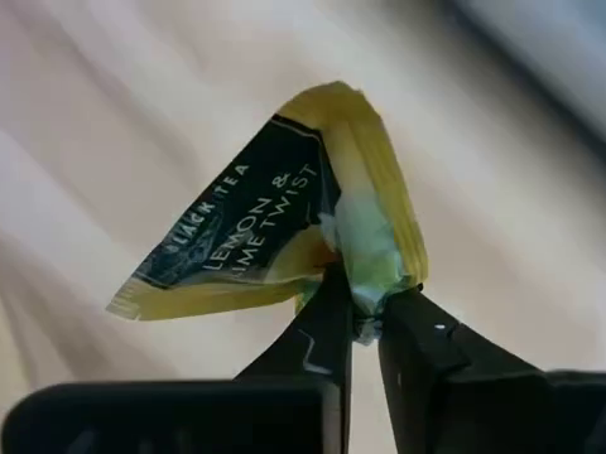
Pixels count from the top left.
the depth at the crumpled yellow-and-black paper tea sachet at (x=277, y=220)? Roughly 110 mm from the viewpoint.
In the actual world, the crumpled yellow-and-black paper tea sachet at (x=277, y=220) is how far from the spot at (x=599, y=296)? Estimated: 170 mm.
Range to the spot at (x=537, y=303)? The camera is 188 mm from the spot at (x=537, y=303).
